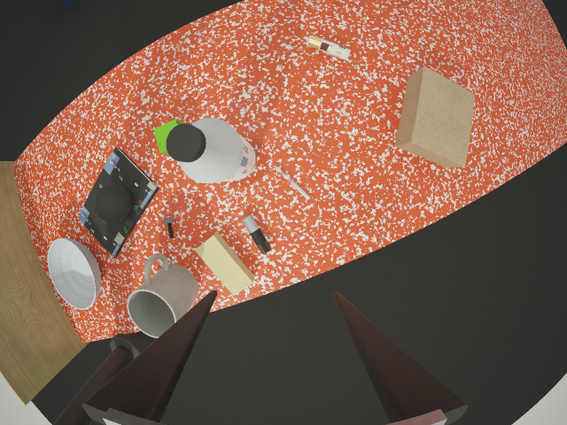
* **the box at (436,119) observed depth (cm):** 32
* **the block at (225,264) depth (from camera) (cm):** 39
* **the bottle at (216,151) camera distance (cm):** 21
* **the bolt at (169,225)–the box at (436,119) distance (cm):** 47
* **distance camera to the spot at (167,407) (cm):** 137
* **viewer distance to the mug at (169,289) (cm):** 34
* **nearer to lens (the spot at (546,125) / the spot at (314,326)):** spot at (546,125)
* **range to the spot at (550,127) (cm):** 38
